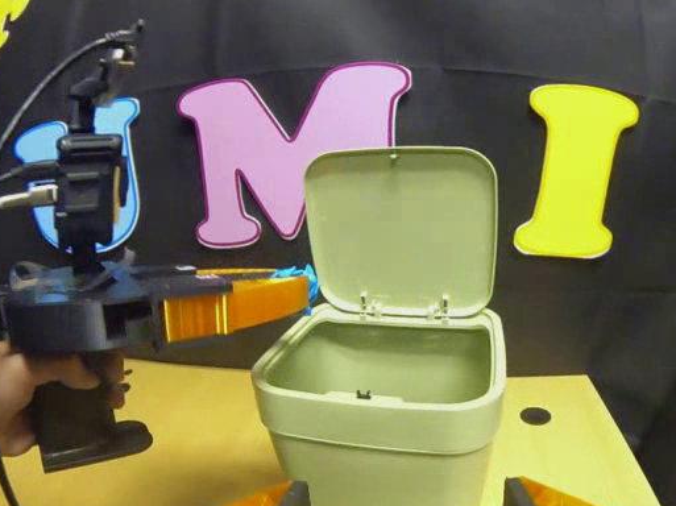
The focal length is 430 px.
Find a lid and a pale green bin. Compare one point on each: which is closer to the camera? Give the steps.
Lid: at (398, 198), depth ≈ 39.7 cm
Pale green bin: at (381, 376), depth ≈ 51.8 cm
Comparison: 39.7 < 51.8
Closer: lid
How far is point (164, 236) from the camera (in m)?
0.650
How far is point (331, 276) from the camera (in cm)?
45.7
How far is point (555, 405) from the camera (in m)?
0.683
